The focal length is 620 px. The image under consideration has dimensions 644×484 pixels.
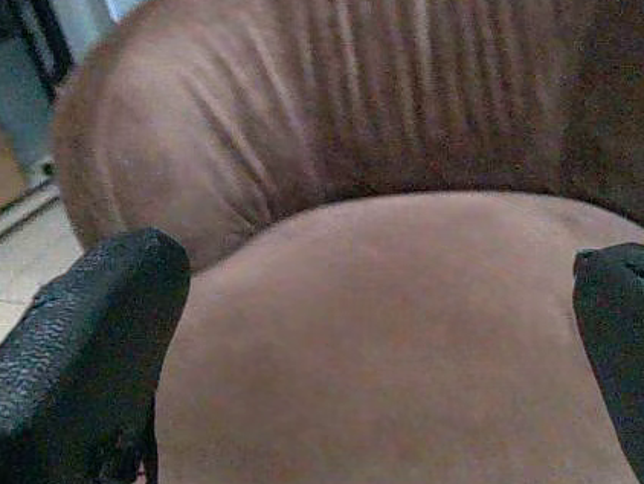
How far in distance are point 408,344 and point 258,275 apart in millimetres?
221

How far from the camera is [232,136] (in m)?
0.78

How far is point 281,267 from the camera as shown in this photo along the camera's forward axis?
722 mm

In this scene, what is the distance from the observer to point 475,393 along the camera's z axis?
503 millimetres

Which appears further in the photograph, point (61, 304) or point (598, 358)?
point (598, 358)

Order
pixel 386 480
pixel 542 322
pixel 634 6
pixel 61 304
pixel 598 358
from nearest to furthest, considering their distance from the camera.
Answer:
pixel 61 304 < pixel 598 358 < pixel 386 480 < pixel 542 322 < pixel 634 6

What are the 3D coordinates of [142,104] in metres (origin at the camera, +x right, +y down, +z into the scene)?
(-0.211, -0.162, 0.731)

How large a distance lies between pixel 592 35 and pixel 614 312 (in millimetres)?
685

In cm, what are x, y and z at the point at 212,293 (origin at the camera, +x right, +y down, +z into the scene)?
(-12.2, 5.8, 70.4)

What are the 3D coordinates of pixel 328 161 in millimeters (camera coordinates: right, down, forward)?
(9, -108, 830)

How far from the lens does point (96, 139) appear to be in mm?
711

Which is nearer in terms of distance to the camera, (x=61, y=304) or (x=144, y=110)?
(x=61, y=304)

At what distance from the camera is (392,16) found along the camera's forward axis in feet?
2.53

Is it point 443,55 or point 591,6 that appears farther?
point 443,55

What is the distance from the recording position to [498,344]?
1.777 feet

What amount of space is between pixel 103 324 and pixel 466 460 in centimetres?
43.8

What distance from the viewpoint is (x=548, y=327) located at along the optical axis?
1.797ft

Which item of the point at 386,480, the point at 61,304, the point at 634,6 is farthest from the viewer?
the point at 634,6

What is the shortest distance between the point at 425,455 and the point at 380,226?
0.34 meters

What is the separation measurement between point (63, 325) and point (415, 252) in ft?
2.07

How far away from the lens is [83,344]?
0.224ft

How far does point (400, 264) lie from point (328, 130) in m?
0.23

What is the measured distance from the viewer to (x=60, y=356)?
0.218 ft
